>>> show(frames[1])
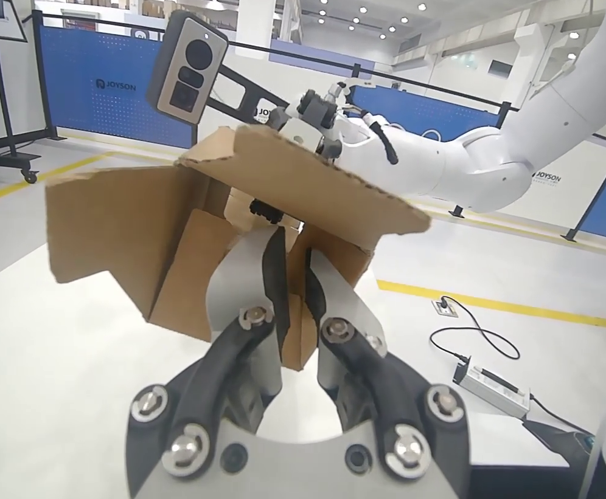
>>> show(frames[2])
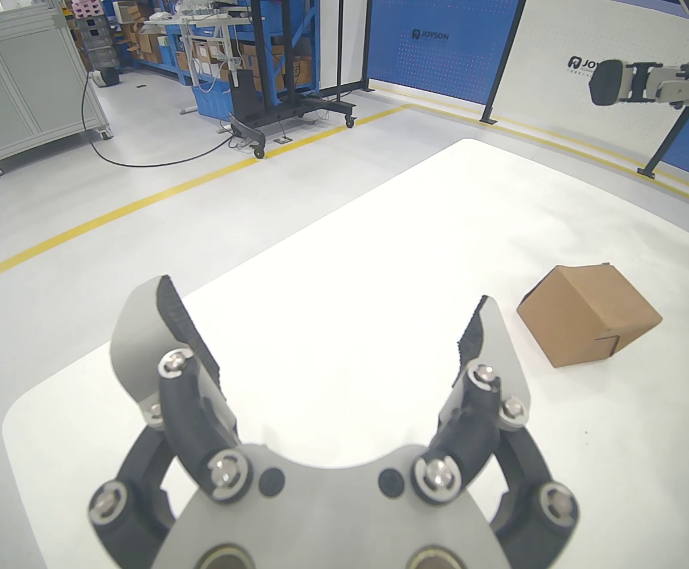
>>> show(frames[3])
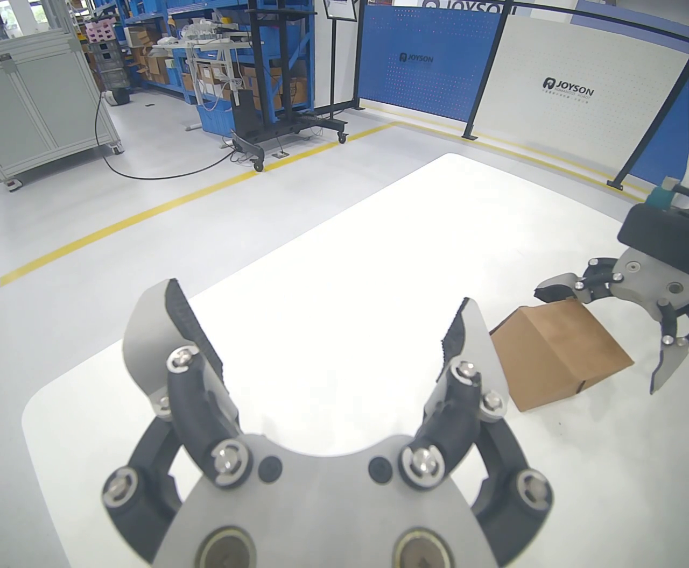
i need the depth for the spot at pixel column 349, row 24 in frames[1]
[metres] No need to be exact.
5.8 m

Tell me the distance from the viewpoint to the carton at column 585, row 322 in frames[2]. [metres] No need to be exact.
0.3 m

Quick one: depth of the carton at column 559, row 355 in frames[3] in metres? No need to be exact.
0.2 m

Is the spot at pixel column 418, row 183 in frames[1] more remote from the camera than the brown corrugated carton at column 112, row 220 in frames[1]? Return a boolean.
True

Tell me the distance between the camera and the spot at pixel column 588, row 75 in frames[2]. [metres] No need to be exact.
2.1 m

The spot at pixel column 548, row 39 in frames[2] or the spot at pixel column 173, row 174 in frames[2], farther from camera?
The spot at pixel column 548, row 39 in frames[2]

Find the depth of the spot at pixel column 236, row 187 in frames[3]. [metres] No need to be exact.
1.8 m

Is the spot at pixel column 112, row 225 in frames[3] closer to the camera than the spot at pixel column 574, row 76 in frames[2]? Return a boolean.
True

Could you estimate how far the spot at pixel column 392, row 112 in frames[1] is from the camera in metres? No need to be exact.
2.7 m

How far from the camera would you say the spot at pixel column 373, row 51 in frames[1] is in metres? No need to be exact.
6.0 m

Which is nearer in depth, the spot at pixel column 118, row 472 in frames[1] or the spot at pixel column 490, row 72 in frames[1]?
The spot at pixel column 118, row 472 in frames[1]

